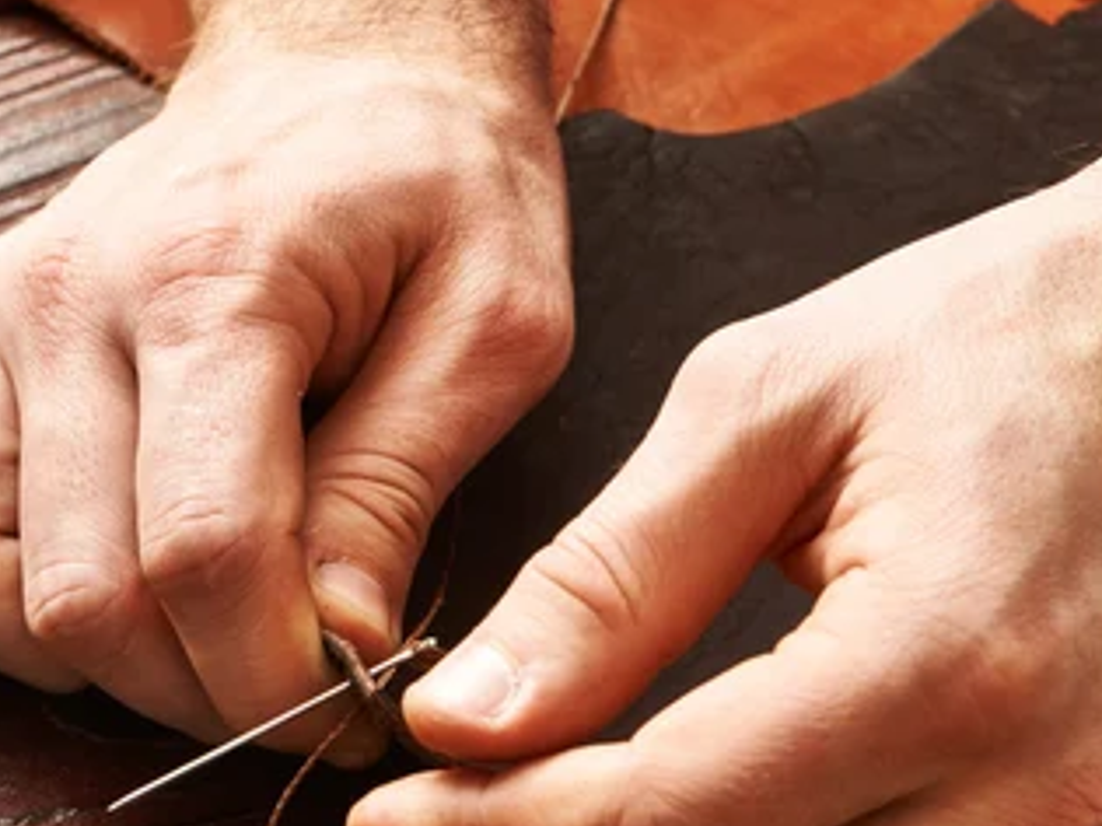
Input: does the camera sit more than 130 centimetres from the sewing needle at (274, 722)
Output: no
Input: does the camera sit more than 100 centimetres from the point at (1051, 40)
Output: no
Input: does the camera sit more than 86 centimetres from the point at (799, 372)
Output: no
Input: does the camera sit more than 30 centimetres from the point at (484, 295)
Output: yes
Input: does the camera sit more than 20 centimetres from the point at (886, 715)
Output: yes
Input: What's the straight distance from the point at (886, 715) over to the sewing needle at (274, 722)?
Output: It comes to 9.9 centimetres.
